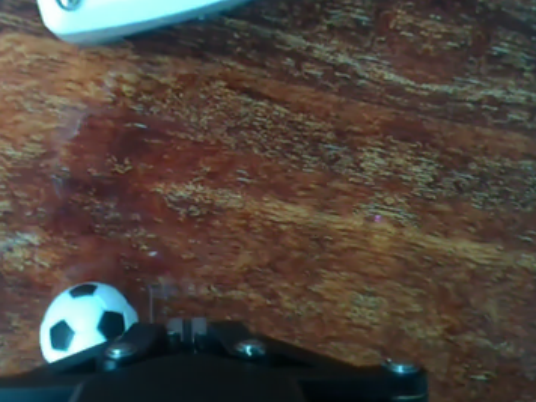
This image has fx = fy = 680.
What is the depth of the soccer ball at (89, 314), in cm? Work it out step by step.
True size ≈ 3.2 cm
Endpoints: (41, 333), (125, 300)
Size in the image = sqrt((125 - 41)^2 + (333 - 300)^2) = 90 px
Depth = focal length * true size / size in the image = 680 * 3.2 / 90 = 24.2 cm
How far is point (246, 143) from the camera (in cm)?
26.8
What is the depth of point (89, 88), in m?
0.259
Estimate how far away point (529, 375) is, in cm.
28.9
